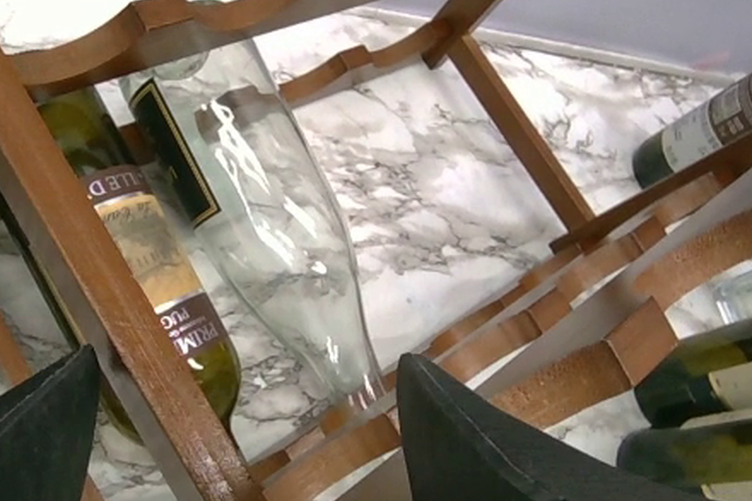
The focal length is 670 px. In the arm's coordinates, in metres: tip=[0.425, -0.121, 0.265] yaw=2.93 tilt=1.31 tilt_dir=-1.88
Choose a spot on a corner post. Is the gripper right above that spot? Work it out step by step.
Corner post: at (48, 231)
Going straight down, the gripper lands at: (97, 493)
Error right in the picture ≈ -0.045 m
Error up in the picture ≈ 0.025 m
Picture right, in the arm's axes = (cos(yaw), sin(yaw)) = (cos(2.93), sin(2.93)) = (-0.978, 0.210)
Picture up, in the arm's axes = (-sin(yaw), cos(yaw)) = (-0.210, -0.978)
Move = error right * picture right + error up * picture up = -0.045 * (-0.978, 0.210) + 0.025 * (-0.210, -0.978) = (0.039, -0.034) m
Target = tip + move = (0.425, -0.121) + (0.039, -0.034) = (0.464, -0.155) m
Length of the move = sqrt(0.039^2 + (-0.034)^2) = 0.052 m
Lined up (within 0.02 m)? 0.052 >= 0.02, so no
